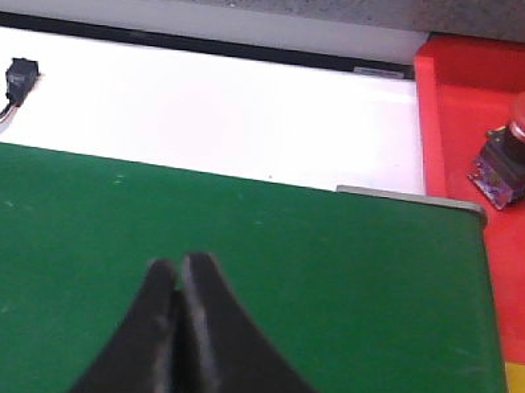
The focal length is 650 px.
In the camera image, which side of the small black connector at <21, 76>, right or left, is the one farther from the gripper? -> left
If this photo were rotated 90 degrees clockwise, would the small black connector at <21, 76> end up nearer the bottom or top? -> top
